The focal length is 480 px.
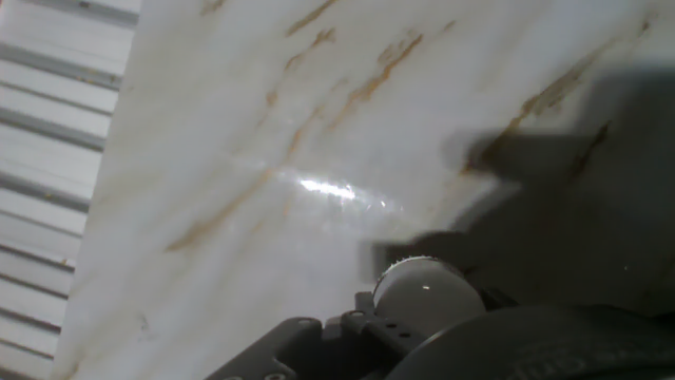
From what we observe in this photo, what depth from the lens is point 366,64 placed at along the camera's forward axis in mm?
323

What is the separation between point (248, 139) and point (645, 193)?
0.866 feet

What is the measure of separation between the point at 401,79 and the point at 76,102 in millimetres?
232

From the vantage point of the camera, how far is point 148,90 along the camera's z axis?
0.339 metres

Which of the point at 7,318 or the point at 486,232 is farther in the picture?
the point at 7,318

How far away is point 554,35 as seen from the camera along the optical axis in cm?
31.1

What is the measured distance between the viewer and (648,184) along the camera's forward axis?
307mm

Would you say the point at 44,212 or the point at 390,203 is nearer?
the point at 390,203

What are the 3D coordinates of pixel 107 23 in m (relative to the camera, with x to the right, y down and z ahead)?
(-0.169, -0.120, 0.341)

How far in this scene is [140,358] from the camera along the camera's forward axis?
34.3cm

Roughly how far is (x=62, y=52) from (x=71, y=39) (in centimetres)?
1.1

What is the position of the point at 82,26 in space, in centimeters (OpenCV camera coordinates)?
(-18.7, -11.8, 34.3)

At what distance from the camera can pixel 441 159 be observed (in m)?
0.319

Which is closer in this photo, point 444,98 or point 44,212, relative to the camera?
point 444,98

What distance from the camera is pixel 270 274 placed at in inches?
13.08

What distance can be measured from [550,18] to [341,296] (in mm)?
229

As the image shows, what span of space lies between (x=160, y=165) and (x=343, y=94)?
0.138 metres

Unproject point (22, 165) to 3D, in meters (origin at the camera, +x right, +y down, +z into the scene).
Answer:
(-0.235, -0.020, 0.350)

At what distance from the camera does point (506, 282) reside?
31.7cm

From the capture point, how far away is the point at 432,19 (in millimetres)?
319

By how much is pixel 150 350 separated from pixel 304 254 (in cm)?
13.2
